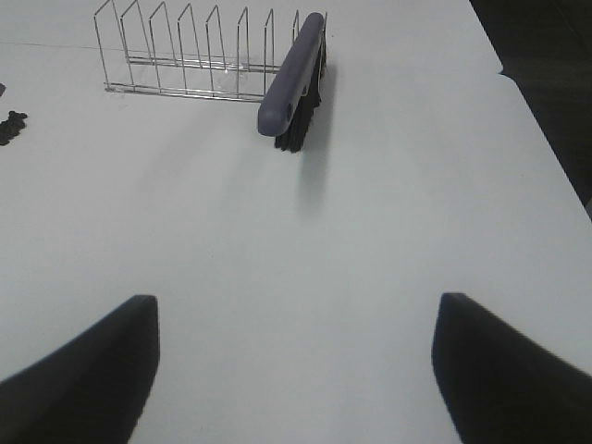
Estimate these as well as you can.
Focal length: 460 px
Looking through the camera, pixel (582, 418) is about 2.6 inches away.
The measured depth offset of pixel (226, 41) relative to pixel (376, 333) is 14.2 inches.
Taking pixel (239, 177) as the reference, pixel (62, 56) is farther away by 6.6 inches.
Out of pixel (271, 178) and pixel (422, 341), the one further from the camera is pixel (271, 178).
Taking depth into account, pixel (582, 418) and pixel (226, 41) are 30.4 inches apart.
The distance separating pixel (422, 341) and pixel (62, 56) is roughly 25.5 inches.
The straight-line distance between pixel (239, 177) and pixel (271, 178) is 1.5 inches.
